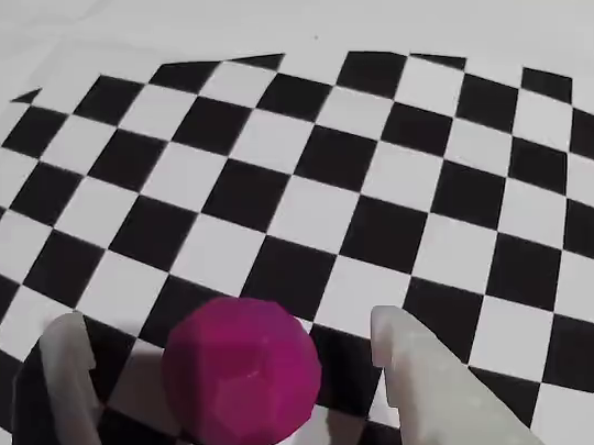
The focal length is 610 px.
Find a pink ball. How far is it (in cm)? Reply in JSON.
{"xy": [240, 365], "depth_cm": 11.1}
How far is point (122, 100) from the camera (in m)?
0.19
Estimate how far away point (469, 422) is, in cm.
8.0
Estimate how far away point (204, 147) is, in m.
0.18
